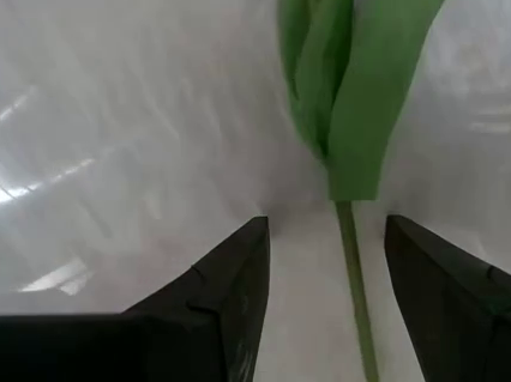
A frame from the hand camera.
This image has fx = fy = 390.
fingertip move to the green stem seen at (343, 206) - 0.5 cm right, 0.7 cm up, 0.3 cm forward
